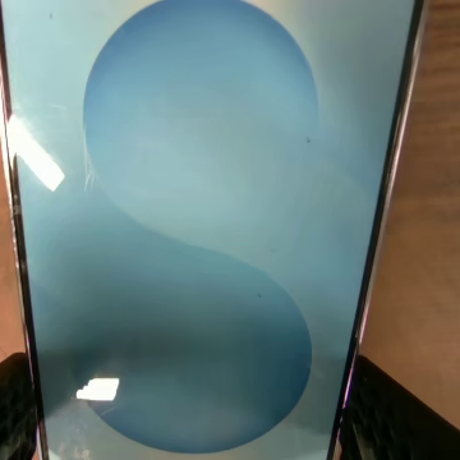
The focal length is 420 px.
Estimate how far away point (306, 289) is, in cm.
8.3
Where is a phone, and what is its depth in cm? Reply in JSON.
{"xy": [202, 114], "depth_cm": 7.3}
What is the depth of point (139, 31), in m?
0.069
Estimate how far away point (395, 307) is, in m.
0.100
